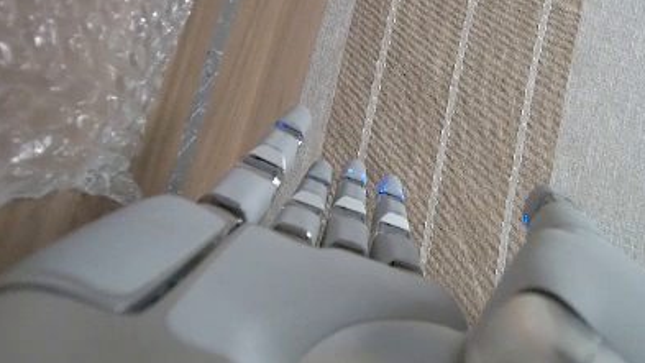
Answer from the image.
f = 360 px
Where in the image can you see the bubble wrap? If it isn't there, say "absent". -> (10, 18)
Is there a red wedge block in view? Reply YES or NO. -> NO.
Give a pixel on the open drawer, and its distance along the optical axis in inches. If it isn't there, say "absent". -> absent
